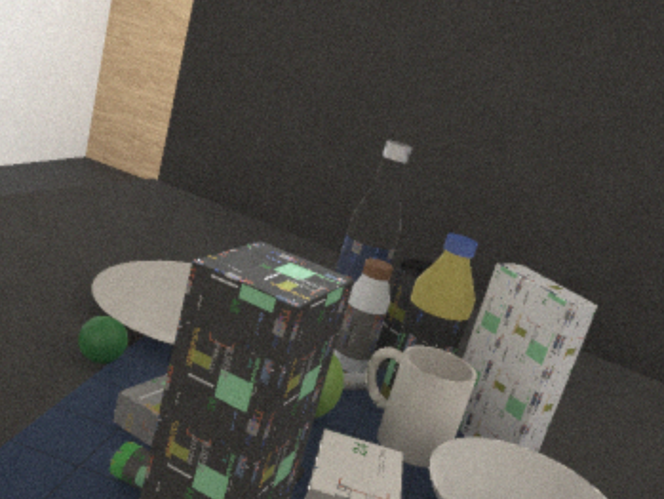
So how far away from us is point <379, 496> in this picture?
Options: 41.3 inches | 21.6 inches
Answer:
21.6 inches
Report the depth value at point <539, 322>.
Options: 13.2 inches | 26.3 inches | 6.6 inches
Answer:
26.3 inches
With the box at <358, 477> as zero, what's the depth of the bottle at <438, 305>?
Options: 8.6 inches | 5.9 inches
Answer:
5.9 inches
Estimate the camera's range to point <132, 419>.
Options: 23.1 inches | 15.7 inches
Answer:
23.1 inches
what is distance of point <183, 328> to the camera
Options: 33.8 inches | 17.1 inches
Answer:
17.1 inches
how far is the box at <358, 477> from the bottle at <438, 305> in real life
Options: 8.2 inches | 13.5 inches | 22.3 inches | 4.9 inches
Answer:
8.2 inches
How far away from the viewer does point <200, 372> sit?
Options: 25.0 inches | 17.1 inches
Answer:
17.1 inches
